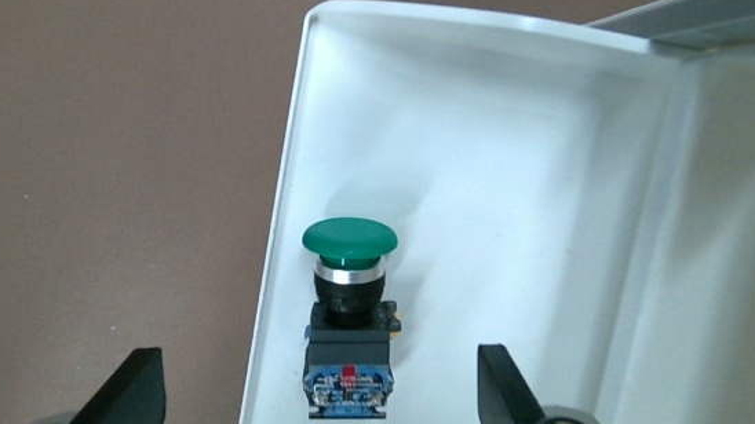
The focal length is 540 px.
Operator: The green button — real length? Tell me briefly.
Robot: 3.8 cm.
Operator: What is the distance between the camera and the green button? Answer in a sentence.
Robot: The camera is 21.3 cm from the green button.
